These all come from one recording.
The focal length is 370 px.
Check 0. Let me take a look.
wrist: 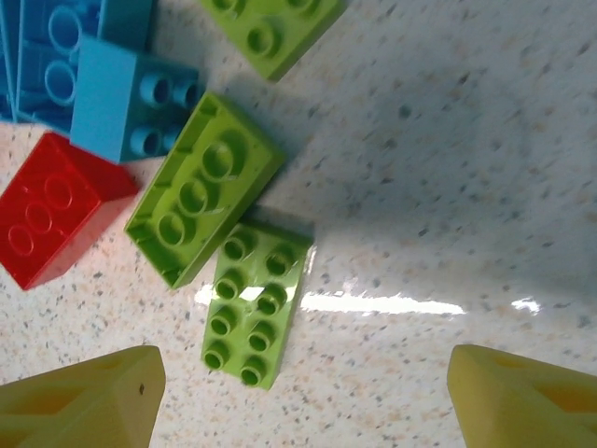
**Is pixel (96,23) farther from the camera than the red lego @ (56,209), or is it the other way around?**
red lego @ (56,209)

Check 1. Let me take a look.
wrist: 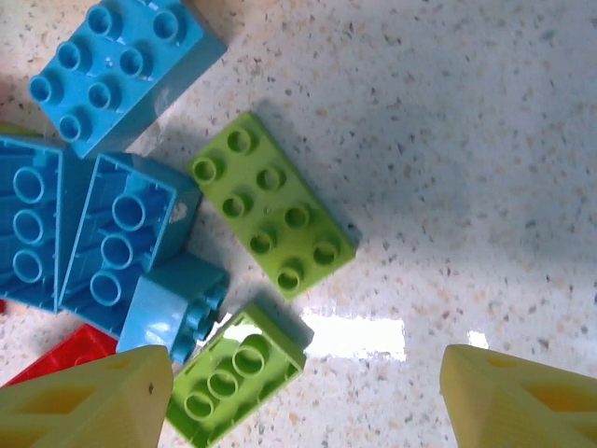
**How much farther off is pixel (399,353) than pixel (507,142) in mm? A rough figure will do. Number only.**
22

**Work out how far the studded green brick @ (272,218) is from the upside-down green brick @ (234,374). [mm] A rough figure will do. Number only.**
65

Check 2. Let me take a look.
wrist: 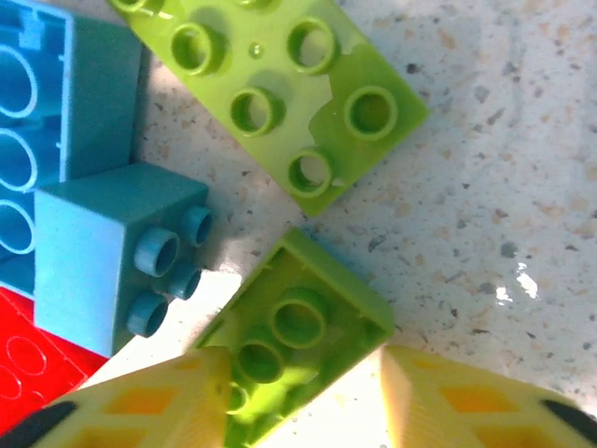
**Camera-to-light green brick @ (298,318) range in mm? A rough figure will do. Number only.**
85

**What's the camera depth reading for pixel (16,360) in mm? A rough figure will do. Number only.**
100

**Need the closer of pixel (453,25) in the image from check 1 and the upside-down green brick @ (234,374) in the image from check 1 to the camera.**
pixel (453,25) in the image from check 1

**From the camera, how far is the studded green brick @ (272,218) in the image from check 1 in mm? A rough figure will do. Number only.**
130

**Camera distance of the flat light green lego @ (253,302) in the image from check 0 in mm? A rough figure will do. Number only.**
135

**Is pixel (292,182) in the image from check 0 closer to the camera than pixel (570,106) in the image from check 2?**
no

